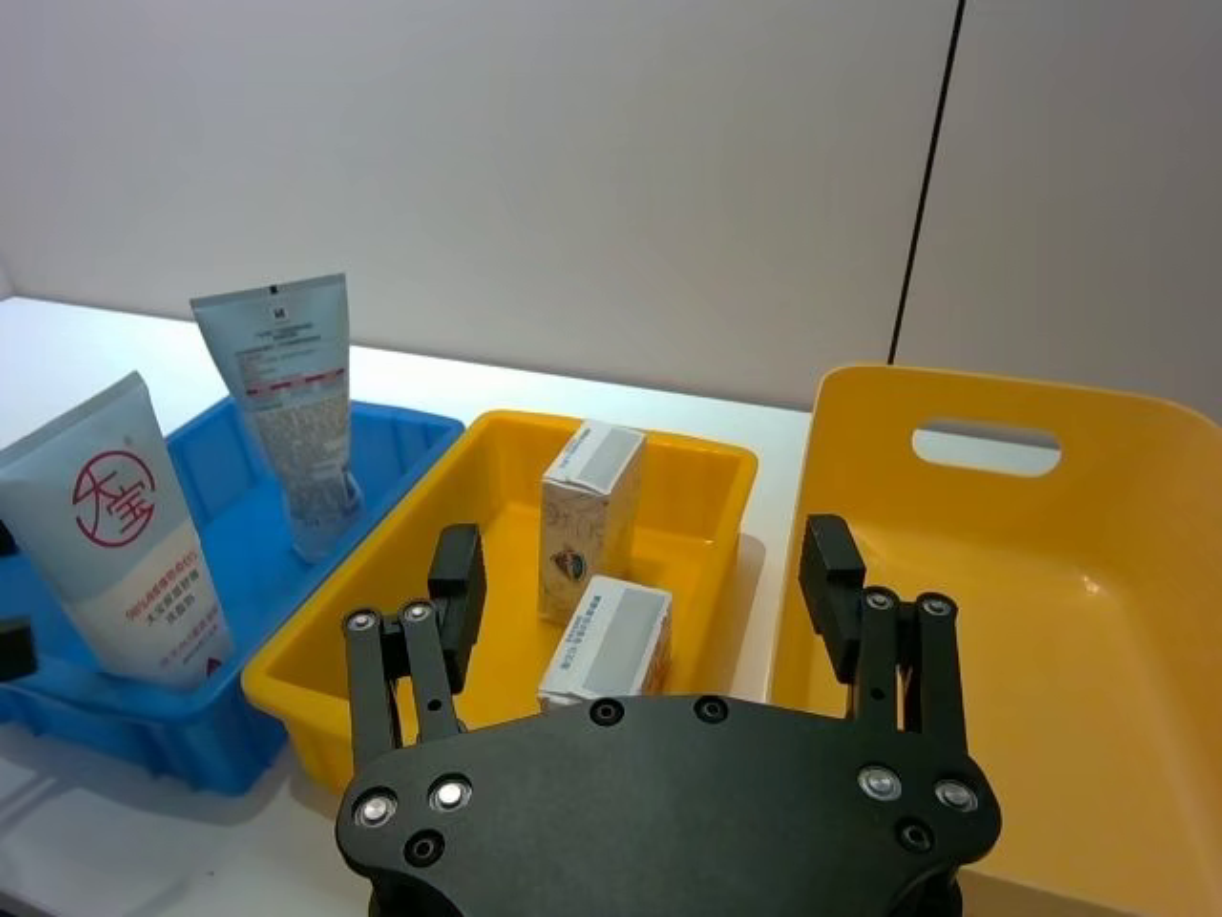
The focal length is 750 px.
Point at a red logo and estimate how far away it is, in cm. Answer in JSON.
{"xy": [111, 495], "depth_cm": 28.5}
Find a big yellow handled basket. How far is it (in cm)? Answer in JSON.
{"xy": [1079, 568], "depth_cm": 41.1}
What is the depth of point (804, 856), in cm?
9.9
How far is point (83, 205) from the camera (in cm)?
74.2
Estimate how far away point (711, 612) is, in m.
0.328
